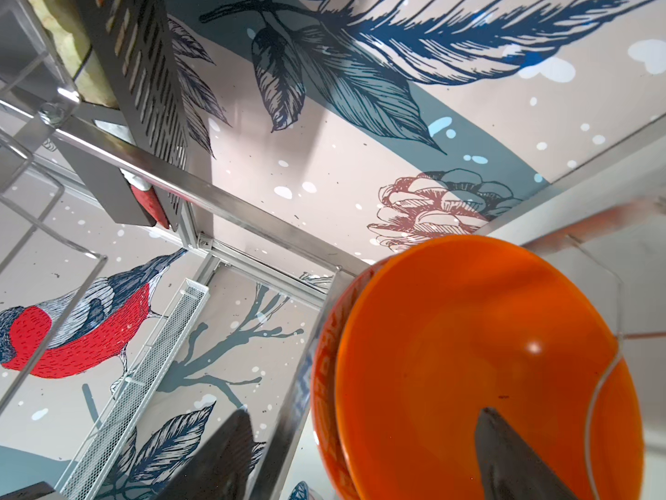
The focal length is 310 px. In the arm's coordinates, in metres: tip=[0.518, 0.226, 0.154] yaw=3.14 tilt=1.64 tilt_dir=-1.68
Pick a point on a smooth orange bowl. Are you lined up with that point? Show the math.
Smooth orange bowl: at (529, 366)
Going straight down, the gripper lands: below the image
Offset right in the image ~ 0.025 m
Offset up in the image ~ 0.046 m
Image right, in the arm's axes = (cos(yaw), sin(yaw)) = (cos(3.14), sin(3.14)) = (-1.000, 0.002)
Image up, in the arm's axes = (-sin(yaw), cos(yaw)) = (-0.002, -1.000)
Move = offset right * image right + offset up * image up = 0.025 * (-1.000, 0.002) + 0.046 * (-0.002, -1.000) = (-0.025, -0.046) m
Goal = tip + move = (0.518, 0.226) + (-0.025, -0.046) = (0.493, 0.180) m
Distance to move = sqrt((-0.025)**2 + (-0.046)**2) = 0.052 m
Lined up (within 0.02 m)? 0.052 >= 0.02, so no
